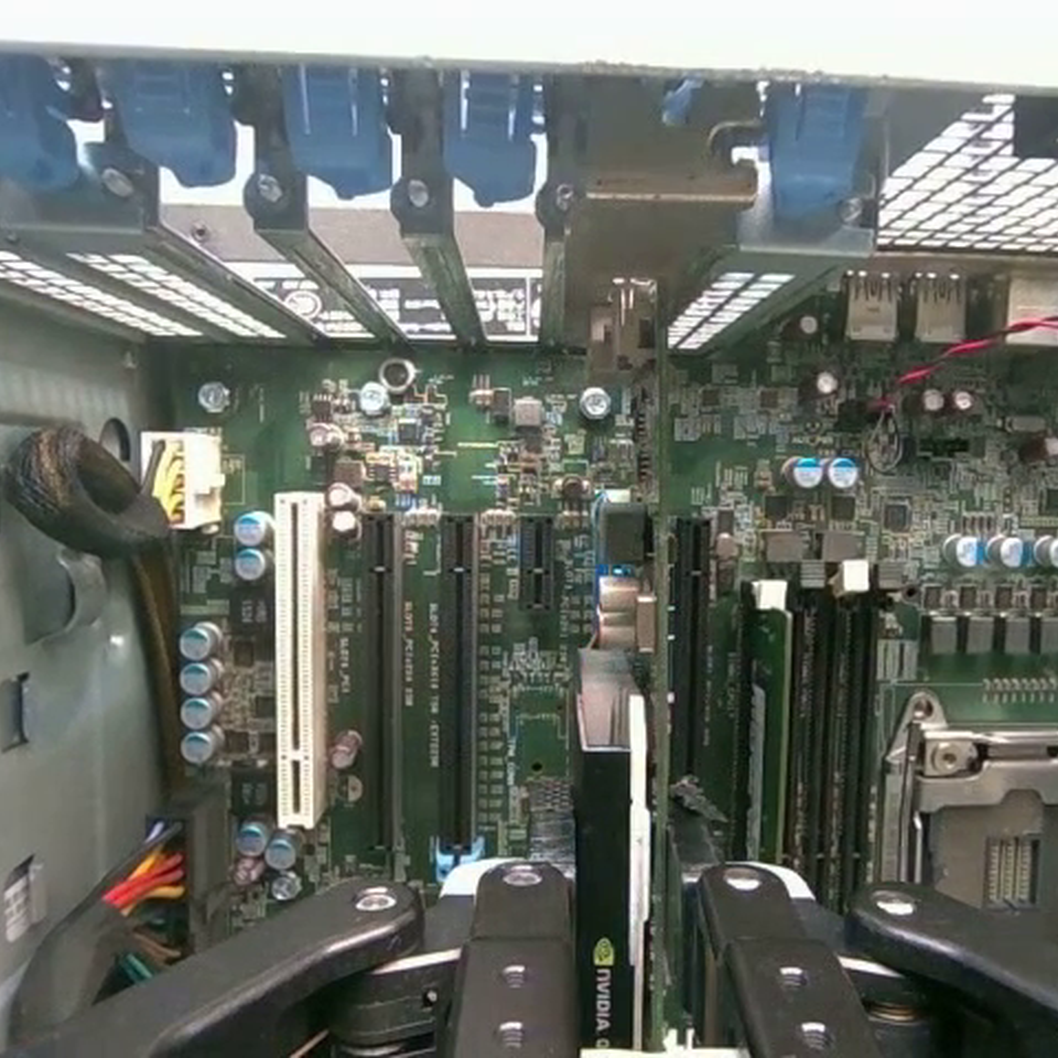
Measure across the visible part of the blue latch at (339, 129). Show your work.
Actual size ~ 1.2 cm
Opposite edges: (290, 138), (383, 123)
Size in the image = sqrt((383 - 290)**2 + (138 - 123)**2) = 94 px
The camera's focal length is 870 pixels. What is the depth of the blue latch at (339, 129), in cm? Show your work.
Distance from the camera = focal length * actual size / size in the image = 870 * 1.2 / 94 = 11.1 cm
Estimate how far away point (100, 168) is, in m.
0.117
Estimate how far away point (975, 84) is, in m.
0.083
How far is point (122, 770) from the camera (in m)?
0.215
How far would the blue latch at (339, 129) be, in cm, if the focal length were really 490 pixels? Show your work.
Distance from the camera = focal length * actual size / size in the image = 490 * 1.2 / 94 = 6.3 cm
